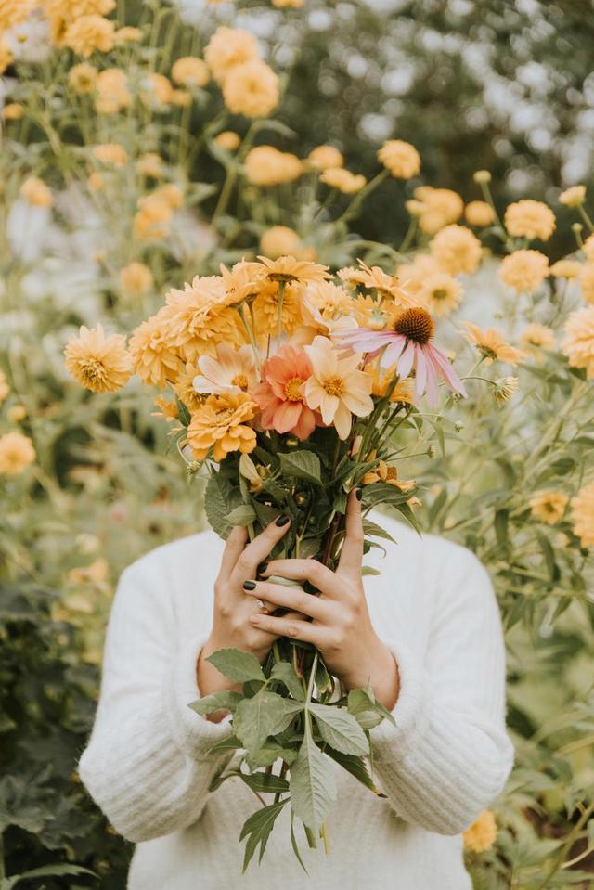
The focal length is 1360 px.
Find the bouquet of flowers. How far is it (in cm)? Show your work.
Position in the image: (293, 456)
Endpoints: (275, 261), (298, 855)
Span in the image = √((298 − 275)² + (855 − 261)²) = 594 px
Real span ≈ 46.4 cm
Distance = focal length × real span ÷ span in the image = 1360 × 46.4 ÷ 594 = 106.2 cm
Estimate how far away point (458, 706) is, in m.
1.34
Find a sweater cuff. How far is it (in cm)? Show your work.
Position in the image: (184, 715)
Endpoints: (182, 647), (200, 759)
Span in the image = √((200 − 182)² + (759 − 647)²) = 113 px
Real span ≈ 10.4 cm
Distance = focal length × real span ÷ span in the image = 1360 × 10.4 ÷ 113 = 125.2 cm
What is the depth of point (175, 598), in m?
1.46
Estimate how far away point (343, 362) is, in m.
1.03
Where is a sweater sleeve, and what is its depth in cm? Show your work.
Position in the image: (449, 710)
Endpoints: (430, 830), (471, 554)
Span in the image = √((471 − 430)² + (830 − 554)²) = 279 px
Real span ≈ 26.8 cm
Distance = focal length × real span ÷ span in the image = 1360 × 26.8 ÷ 279 = 130.6 cm
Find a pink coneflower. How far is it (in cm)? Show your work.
Position in the image: (407, 351)
Endpoints: (335, 331), (465, 390)
Span in the image = √((465 − 335)² + (390 − 331)²) = 143 px
Real span ≈ 10.7 cm
Distance = focal length × real span ÷ span in the image = 1360 × 10.7 ÷ 143 = 101.8 cm
